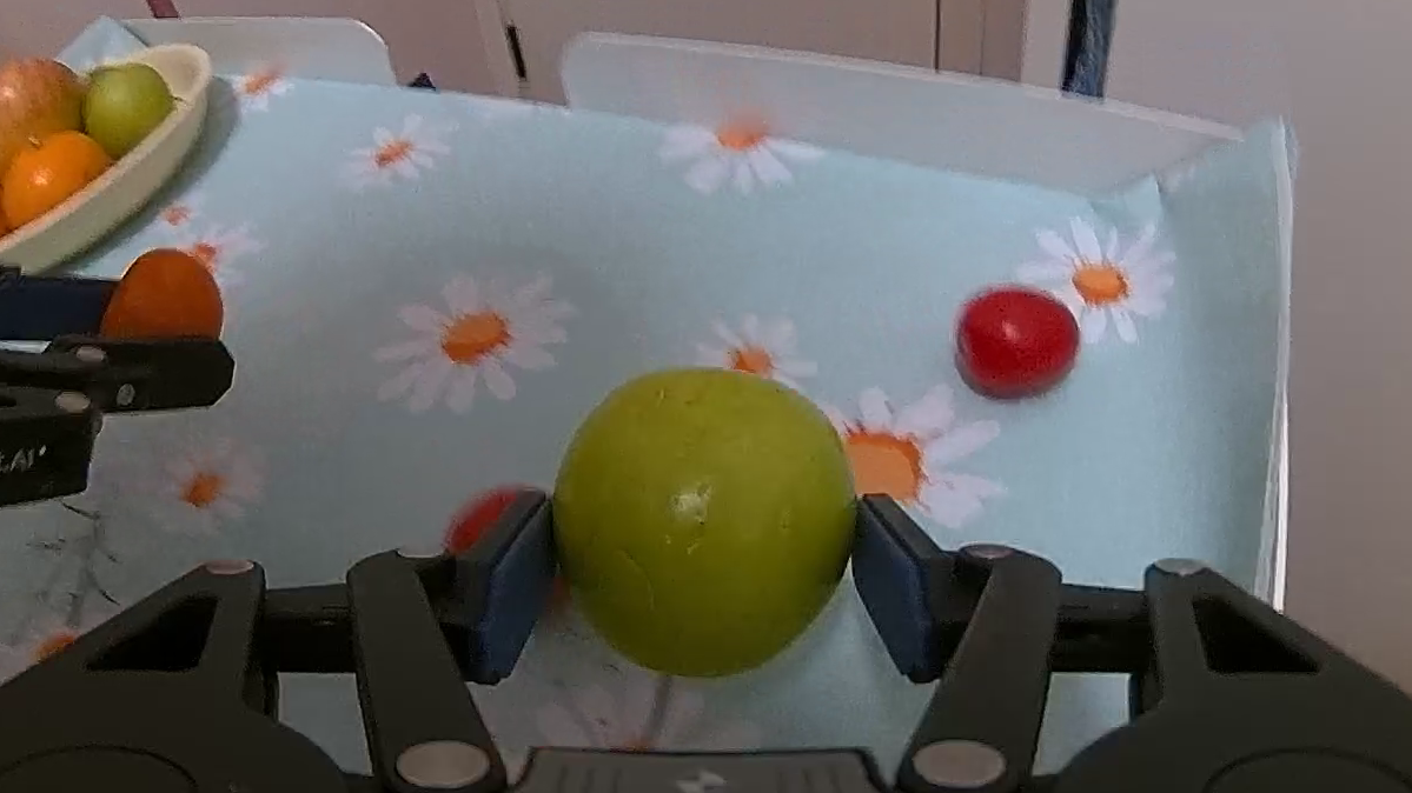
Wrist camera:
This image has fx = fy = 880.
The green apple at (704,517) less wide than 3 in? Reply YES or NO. YES
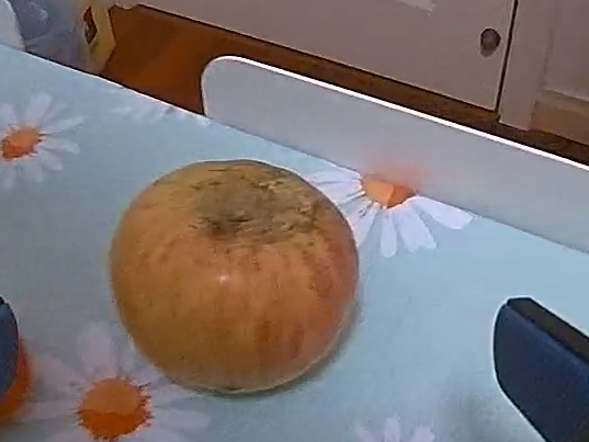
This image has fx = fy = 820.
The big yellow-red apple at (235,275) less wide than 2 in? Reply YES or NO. NO
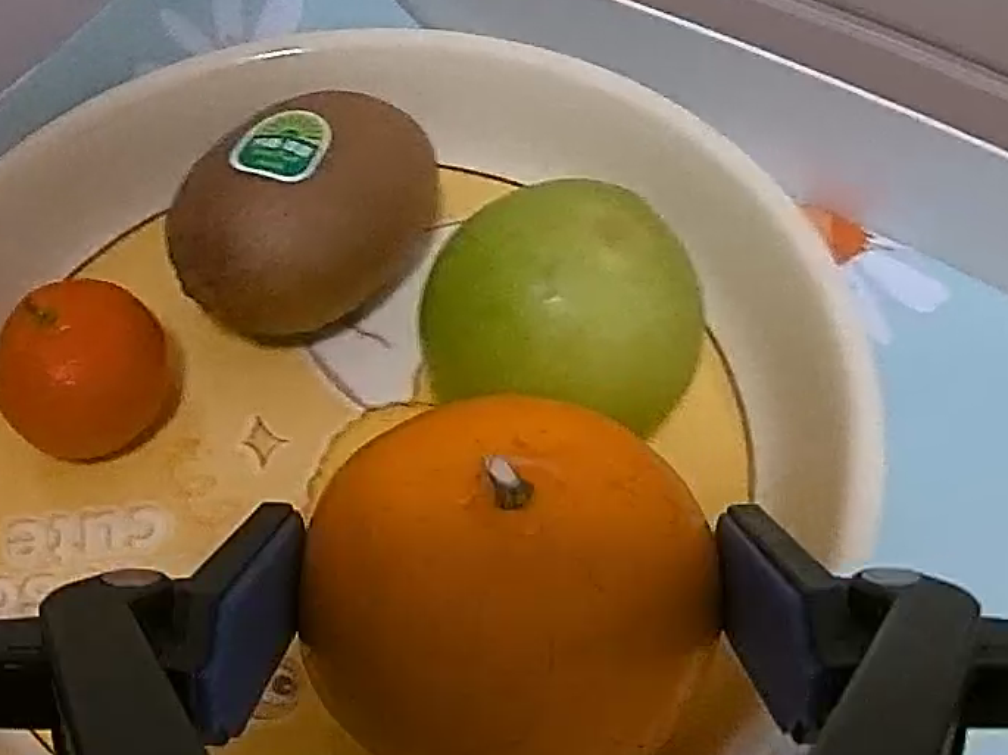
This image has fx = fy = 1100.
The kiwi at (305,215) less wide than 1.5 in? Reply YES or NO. NO
